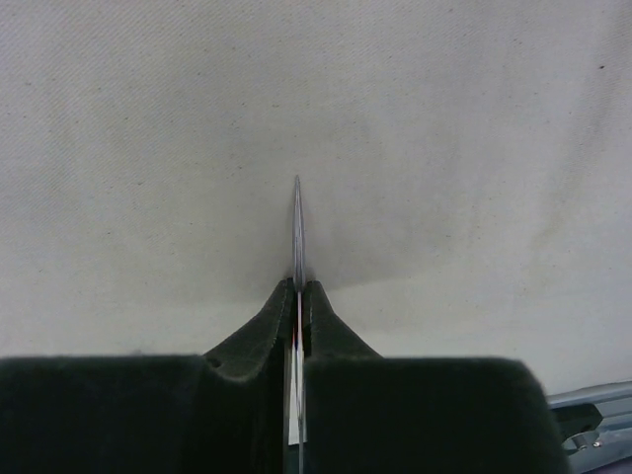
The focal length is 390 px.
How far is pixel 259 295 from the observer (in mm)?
149

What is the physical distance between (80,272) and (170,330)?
0.041 meters

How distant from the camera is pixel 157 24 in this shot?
8.7 centimetres

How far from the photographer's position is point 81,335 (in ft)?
0.490

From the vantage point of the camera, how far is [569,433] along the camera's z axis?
11.38 inches

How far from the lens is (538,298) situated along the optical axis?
0.176 meters

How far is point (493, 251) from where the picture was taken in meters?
0.151

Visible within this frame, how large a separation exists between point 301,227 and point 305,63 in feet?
0.171

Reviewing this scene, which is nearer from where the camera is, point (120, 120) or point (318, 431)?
point (318, 431)

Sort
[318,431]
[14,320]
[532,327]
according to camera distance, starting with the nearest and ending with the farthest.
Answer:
[318,431] < [14,320] < [532,327]

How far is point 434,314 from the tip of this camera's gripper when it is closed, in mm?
63

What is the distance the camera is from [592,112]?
117mm

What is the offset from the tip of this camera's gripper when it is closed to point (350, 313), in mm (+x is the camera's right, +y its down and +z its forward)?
(19, 12, 14)

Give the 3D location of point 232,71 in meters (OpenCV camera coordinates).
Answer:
(-0.022, -0.042, 0.096)

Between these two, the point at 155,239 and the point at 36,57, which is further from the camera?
the point at 155,239

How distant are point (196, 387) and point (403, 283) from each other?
0.422ft

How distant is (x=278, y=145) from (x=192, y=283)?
63mm

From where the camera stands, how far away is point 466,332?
0.607 feet

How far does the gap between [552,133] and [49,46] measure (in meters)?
0.139

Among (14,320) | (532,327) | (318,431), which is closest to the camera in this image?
(318,431)

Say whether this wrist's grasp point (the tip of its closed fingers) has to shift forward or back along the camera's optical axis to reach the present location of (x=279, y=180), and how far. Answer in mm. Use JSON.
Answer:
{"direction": "back", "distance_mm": 31}

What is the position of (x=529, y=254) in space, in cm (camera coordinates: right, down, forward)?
(8.5, 0.6, 15.5)

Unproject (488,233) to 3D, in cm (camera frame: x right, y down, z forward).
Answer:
(6.3, -0.2, 14.4)

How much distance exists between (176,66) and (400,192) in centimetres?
7.5

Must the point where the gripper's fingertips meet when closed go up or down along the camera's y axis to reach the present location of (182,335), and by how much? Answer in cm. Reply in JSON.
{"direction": "down", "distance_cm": 1.9}

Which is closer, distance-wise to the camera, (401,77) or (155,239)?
(401,77)

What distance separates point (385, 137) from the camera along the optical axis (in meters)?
0.113
